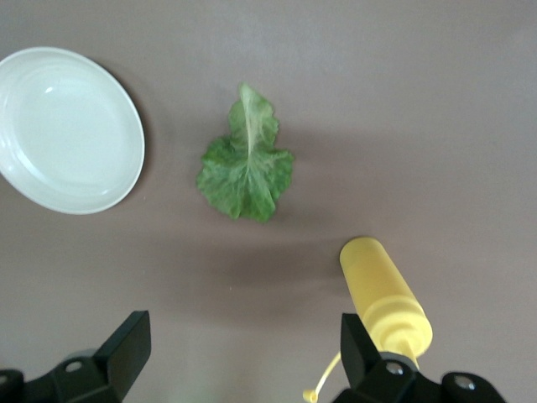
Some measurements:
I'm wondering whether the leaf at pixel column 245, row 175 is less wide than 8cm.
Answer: no
